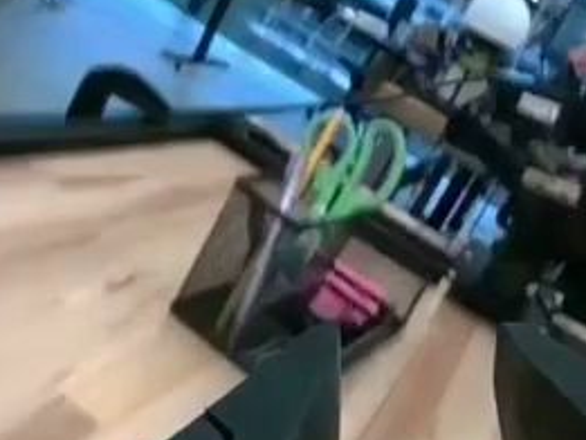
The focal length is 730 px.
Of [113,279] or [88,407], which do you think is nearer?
[88,407]

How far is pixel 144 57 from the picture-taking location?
4.140 meters

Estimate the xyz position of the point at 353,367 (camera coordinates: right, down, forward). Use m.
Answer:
(0.045, 0.106, 0.520)

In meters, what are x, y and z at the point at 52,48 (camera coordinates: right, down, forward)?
(-1.198, -0.863, 3.788)

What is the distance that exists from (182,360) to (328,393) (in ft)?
1.170

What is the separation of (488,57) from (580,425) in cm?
240.2

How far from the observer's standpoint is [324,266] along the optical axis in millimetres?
512

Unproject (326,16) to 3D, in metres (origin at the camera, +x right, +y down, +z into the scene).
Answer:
(0.189, -1.087, 3.913)

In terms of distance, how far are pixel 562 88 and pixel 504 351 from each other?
0.758 meters

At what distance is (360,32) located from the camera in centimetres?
386.2

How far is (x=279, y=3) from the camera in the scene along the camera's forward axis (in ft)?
13.141

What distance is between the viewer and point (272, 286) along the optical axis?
1.566 ft

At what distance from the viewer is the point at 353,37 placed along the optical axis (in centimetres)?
387.9

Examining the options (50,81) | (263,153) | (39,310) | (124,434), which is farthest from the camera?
(50,81)

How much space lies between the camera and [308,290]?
1.670ft

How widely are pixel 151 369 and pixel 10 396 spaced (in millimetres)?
84

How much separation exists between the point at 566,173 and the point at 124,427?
417 mm

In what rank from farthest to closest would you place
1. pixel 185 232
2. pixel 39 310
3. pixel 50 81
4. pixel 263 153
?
1. pixel 50 81
2. pixel 263 153
3. pixel 185 232
4. pixel 39 310

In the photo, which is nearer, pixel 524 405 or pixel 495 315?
pixel 524 405

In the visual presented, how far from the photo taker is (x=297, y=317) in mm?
508

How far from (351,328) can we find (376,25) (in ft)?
11.450

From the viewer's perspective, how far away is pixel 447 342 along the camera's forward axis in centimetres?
64.5

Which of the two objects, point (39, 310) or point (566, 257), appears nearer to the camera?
point (39, 310)
